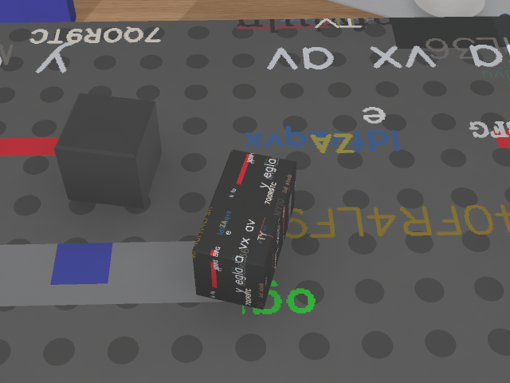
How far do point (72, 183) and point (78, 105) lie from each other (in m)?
0.043

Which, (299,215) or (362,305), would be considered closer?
(362,305)

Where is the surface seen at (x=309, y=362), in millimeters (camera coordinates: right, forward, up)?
(26, 363, -82)

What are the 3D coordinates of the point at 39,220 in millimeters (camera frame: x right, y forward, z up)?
(-119, 420, -16)

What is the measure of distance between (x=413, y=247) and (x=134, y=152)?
157 millimetres

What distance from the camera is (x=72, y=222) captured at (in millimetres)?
419

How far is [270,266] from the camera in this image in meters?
0.375

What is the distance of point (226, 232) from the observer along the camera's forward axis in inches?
14.39

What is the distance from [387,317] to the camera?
1.247ft

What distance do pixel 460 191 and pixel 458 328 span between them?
9.1cm

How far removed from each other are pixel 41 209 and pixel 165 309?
9.8 cm

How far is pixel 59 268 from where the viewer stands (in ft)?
1.308

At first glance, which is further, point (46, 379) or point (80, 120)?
point (80, 120)

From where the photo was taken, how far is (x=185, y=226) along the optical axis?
41.7cm

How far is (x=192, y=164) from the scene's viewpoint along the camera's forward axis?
0.447 meters

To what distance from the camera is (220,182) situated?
38.7 centimetres

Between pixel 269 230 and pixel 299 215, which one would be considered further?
pixel 299 215
